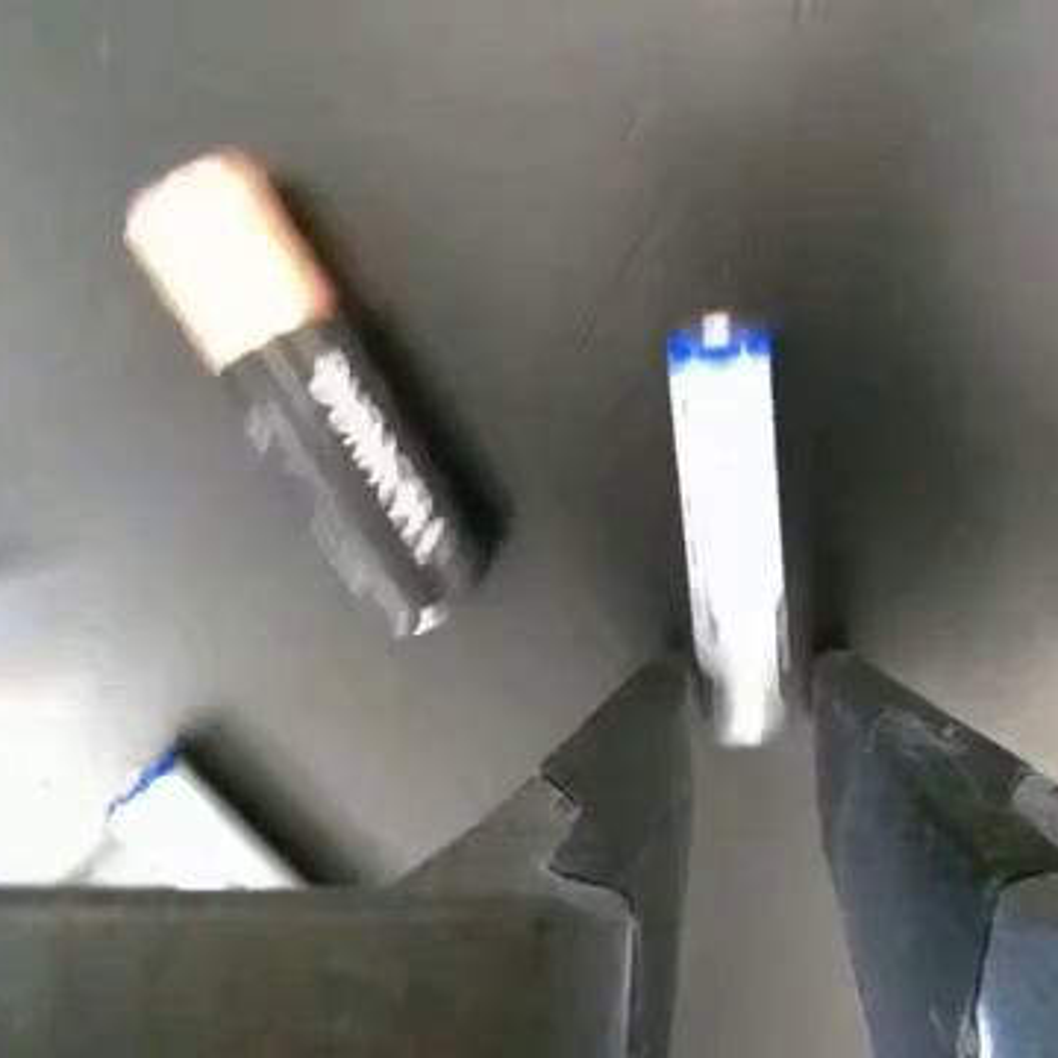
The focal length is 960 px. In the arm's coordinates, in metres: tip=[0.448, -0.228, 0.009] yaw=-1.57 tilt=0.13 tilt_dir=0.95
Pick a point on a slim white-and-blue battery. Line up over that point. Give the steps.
Slim white-and-blue battery: at (724, 515)
Going straight down, the gripper lands at: (743, 695)
Offset right in the picture ≈ -0.003 m
Offset up in the picture ≈ 0.022 m
Picture right, in the arm's axes = (cos(yaw), sin(yaw)) = (cos(-1.57), sin(-1.57)) = (0.001, -1.000)
Picture up, in the arm's axes = (-sin(yaw), cos(yaw)) = (1.000, 0.001)
Move = offset right × picture right + offset up × picture up = -0.003 × (0.001, -1.000) + 0.022 × (1.000, 0.001) = (0.022, 0.003) m
Target = tip + move = (0.448, -0.228) + (0.022, 0.003) = (0.470, -0.225) m
Length of the move = √(0.022² + 0.003²) = 0.022 m
Lined up before moving (within 0.02 m)? 0.022 ≥ 0.02, so no
